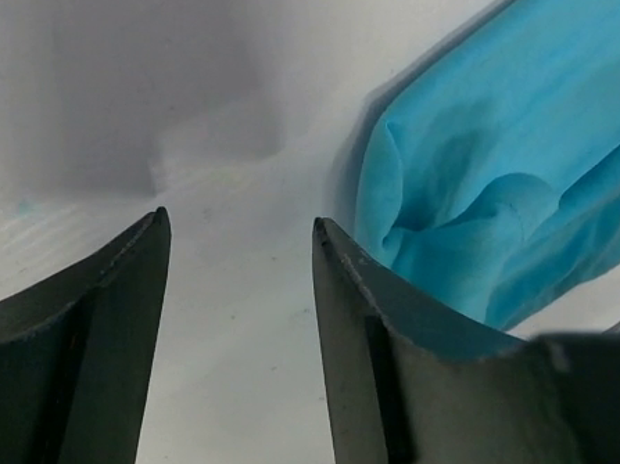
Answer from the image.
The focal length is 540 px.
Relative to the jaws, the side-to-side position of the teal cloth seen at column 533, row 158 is 11.4 cm right.
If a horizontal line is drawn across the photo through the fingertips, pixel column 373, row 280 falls below it.
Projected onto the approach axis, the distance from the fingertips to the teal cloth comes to 5.9 cm.
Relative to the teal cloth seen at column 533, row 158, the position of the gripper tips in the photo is lower.
